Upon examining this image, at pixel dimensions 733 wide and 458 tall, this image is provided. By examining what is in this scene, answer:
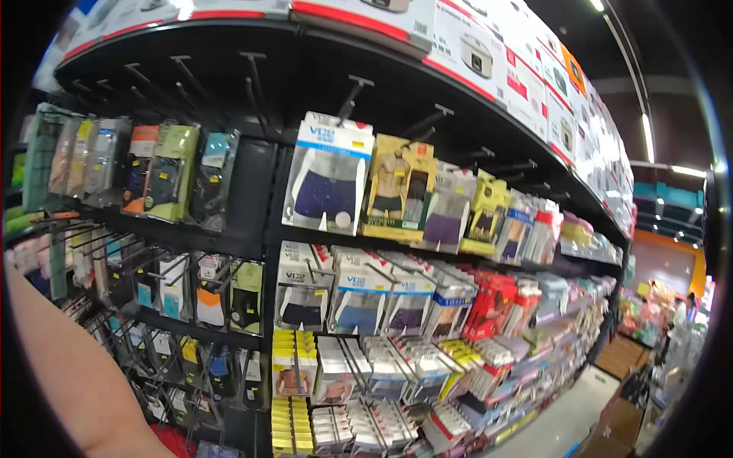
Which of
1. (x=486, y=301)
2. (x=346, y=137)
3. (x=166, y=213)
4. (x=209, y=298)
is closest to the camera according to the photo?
(x=346, y=137)

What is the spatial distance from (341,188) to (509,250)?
512 millimetres

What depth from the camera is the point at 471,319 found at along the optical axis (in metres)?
0.633

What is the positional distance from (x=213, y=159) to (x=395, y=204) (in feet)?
1.502

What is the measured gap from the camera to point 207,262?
536 mm

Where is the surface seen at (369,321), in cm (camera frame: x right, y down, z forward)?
(1.5, 24.9, 57.3)

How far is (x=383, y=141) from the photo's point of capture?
45.7 centimetres

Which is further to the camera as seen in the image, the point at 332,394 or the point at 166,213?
the point at 332,394

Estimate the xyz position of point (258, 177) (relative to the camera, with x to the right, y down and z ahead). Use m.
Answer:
(-0.287, -0.130, 0.590)

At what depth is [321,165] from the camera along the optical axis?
0.382 m

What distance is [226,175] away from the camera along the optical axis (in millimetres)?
507

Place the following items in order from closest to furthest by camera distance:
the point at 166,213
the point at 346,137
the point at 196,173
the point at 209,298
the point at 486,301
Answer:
the point at 346,137 → the point at 166,213 → the point at 196,173 → the point at 209,298 → the point at 486,301

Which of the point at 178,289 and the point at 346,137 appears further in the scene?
the point at 178,289

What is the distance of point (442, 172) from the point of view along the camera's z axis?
1.730 feet

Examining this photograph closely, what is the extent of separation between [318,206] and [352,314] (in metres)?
0.303

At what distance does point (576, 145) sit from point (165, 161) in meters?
1.335

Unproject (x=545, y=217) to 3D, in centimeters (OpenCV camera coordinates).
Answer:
(55.8, -2.1, 56.0)

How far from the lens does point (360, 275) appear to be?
537mm

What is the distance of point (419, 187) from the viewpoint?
47.5cm

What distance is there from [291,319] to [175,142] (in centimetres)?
54.6

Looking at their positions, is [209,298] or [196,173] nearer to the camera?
[196,173]

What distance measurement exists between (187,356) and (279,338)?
0.370 m

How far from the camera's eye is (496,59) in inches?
17.36
